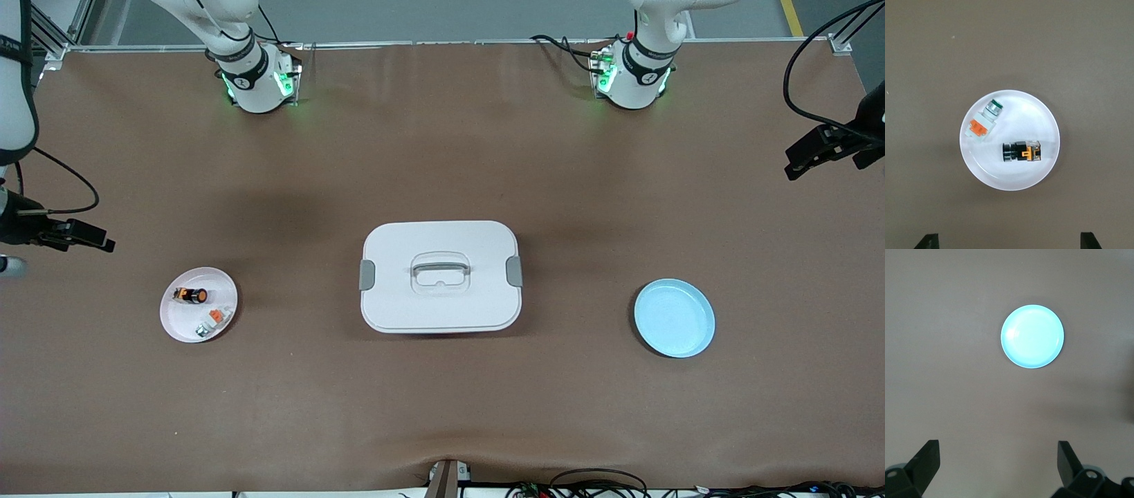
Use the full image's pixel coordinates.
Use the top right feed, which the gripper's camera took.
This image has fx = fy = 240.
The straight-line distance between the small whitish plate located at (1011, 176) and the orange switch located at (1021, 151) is 3 inches.
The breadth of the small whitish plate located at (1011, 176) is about 7 inches.
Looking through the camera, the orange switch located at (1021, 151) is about 16 inches away.
